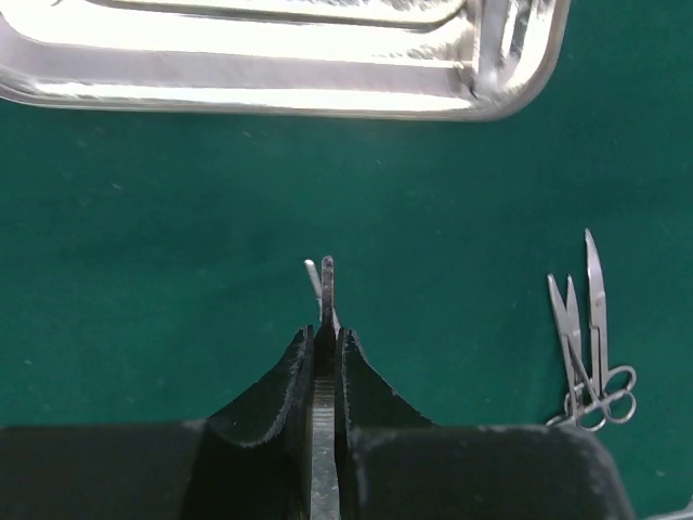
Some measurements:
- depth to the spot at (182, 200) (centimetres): 19
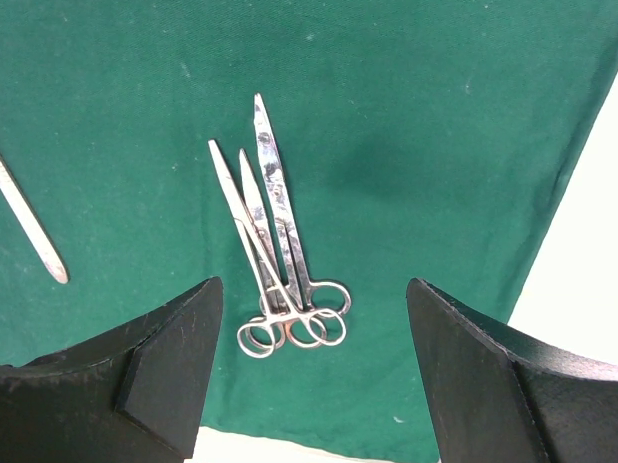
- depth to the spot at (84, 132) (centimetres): 21
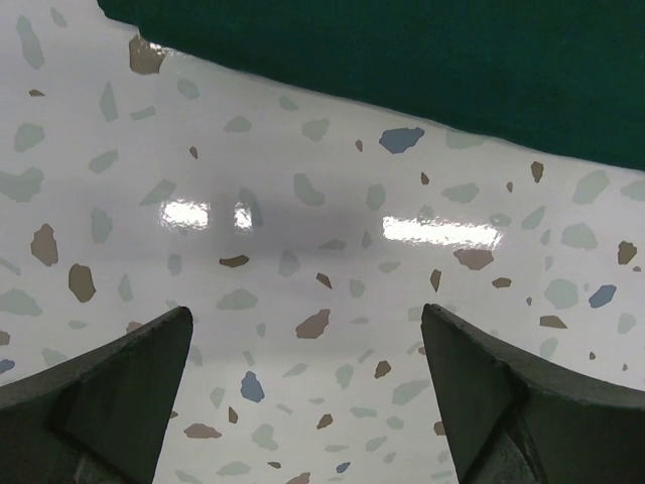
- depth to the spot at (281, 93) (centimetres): 17
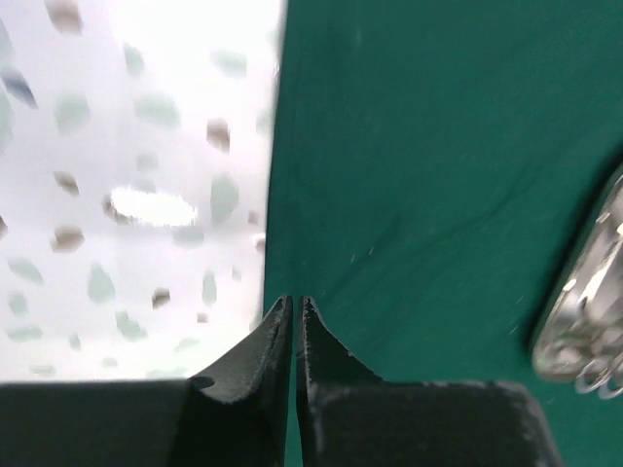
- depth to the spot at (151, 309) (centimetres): 19
